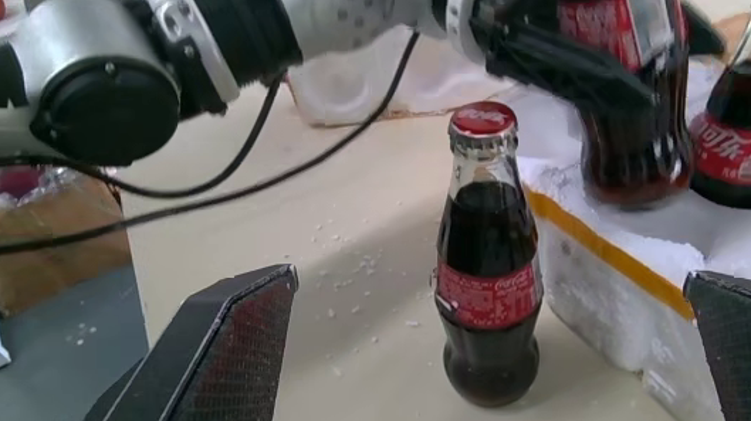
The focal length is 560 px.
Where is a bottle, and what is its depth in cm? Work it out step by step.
Pixel: (490, 279)
Edges: (439, 254), (535, 254)
Apparent size = 535 − 439 = 96 px
Actual size ≈ 4.6 cm
Distance = focal length × actual size / apparent size = 560 × 4.6 / 96 = 26.8 cm
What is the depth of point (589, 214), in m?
0.280
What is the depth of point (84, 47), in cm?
24.1
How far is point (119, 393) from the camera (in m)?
0.063
